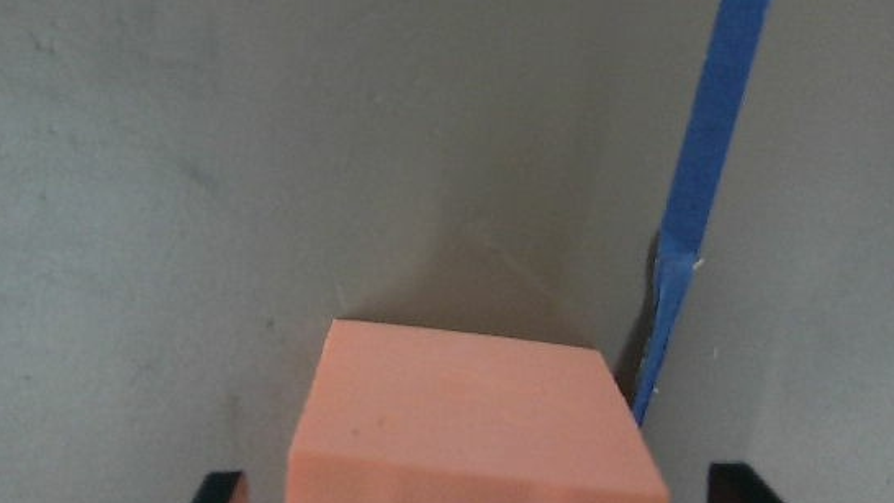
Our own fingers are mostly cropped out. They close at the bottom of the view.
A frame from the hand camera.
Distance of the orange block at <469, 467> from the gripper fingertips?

My estimate: 0.043 meters.

